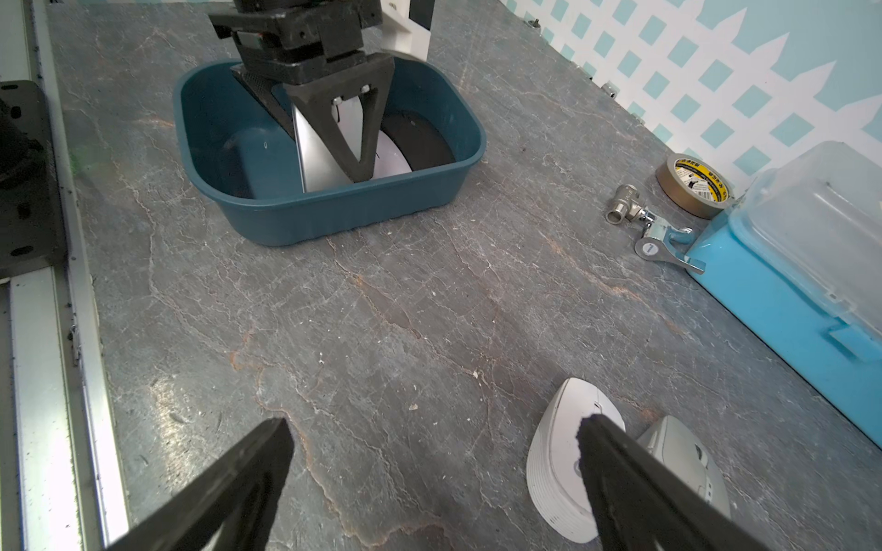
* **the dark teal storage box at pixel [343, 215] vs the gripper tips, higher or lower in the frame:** higher
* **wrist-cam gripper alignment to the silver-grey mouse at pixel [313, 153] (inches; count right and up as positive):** (-3.4, +2.3)
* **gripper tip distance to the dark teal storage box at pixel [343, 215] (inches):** 7.9
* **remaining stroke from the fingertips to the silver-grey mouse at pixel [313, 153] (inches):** 6.4
